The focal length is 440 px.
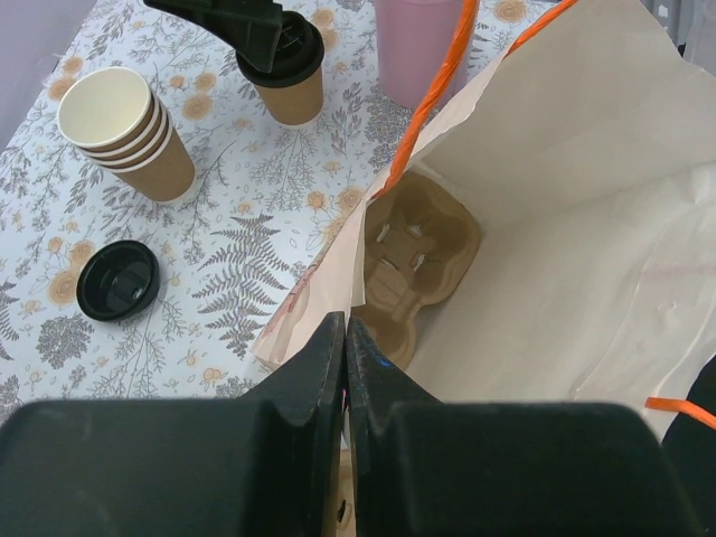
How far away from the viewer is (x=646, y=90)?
8.40 inches

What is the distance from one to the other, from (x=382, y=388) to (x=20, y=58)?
72.5 centimetres

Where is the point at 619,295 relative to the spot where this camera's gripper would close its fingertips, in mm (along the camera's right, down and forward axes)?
(151, -5, 91)

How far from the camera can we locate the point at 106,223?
501 millimetres

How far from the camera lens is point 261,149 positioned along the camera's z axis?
1.685ft

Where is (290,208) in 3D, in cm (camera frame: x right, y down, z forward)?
(-6.5, -7.0, 48.2)

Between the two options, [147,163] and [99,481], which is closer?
[99,481]

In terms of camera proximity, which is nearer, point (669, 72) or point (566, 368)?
point (669, 72)

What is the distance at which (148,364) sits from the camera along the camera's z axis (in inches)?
17.23

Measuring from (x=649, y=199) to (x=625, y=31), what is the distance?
10.2cm

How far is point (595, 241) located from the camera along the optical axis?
27.6cm

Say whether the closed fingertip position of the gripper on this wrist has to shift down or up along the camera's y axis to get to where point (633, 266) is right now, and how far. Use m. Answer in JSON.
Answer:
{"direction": "up", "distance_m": 0.021}

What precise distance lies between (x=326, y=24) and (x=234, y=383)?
0.465 metres

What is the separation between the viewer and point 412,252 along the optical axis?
0.404 meters

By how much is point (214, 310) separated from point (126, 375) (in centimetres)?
10.6

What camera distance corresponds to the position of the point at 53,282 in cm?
48.2

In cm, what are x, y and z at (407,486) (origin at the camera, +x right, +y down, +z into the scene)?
(0.4, 1.5, 3.1)

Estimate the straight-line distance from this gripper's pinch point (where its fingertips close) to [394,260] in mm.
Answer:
252

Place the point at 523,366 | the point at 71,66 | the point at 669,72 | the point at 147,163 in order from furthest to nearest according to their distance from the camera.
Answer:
the point at 71,66
the point at 147,163
the point at 523,366
the point at 669,72

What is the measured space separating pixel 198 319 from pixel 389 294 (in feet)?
0.666

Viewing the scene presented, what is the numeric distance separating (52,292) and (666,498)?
56.8 cm

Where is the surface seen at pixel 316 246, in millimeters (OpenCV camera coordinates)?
(-35, -27, 463)

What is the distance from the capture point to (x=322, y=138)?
0.509 metres

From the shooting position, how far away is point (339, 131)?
51.0 centimetres

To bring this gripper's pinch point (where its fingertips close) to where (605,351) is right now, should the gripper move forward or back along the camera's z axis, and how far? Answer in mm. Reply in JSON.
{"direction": "forward", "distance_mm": 78}

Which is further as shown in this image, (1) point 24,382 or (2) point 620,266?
(1) point 24,382

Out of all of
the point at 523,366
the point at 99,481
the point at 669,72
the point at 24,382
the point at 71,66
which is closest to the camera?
the point at 99,481
